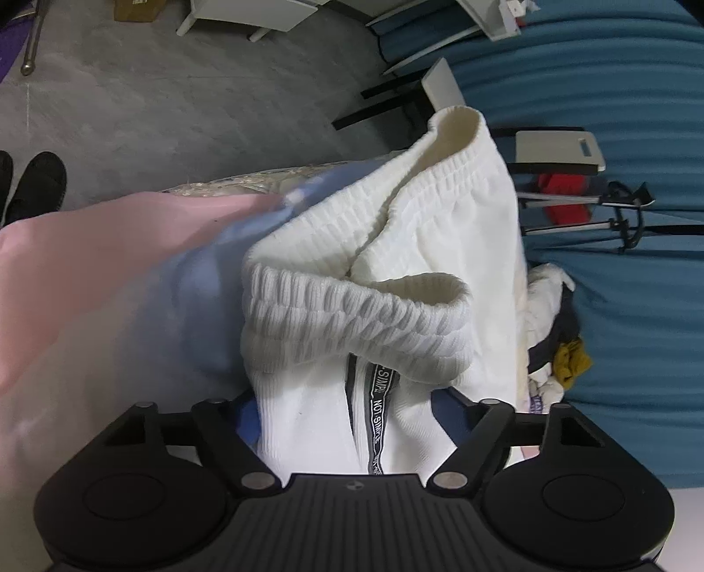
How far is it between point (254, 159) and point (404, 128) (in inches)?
40.38

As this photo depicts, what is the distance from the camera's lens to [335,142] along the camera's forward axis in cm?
118.7

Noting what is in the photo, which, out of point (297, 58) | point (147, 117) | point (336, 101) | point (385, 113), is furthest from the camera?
point (385, 113)

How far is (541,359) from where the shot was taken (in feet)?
3.899

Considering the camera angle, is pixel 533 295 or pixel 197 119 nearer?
pixel 197 119

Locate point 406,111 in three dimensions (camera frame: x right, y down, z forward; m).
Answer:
(0.278, -1.036, 1.579)

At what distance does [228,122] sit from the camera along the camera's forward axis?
2.712ft

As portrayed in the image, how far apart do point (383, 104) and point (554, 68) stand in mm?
931

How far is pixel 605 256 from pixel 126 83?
1.986m

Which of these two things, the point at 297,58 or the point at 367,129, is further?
the point at 367,129

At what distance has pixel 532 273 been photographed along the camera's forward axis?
128.2 centimetres

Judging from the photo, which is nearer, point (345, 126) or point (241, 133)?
point (241, 133)

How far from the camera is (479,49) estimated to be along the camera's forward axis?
122.5 centimetres

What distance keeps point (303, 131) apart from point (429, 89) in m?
0.467

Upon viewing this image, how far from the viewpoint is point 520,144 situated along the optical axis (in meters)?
1.127

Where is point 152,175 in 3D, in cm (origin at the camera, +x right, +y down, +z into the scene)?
(-50.5, -31.4, 66.7)

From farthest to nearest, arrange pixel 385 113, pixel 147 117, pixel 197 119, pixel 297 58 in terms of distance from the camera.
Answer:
pixel 385 113, pixel 297 58, pixel 197 119, pixel 147 117

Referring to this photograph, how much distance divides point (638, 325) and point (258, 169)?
1.851 meters

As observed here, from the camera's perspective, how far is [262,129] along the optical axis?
92.4 centimetres

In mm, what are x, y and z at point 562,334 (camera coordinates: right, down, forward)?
(929, 144, 1274)

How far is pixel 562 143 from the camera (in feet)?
3.373

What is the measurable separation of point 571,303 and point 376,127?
124.7 centimetres

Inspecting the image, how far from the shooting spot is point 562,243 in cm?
139.5
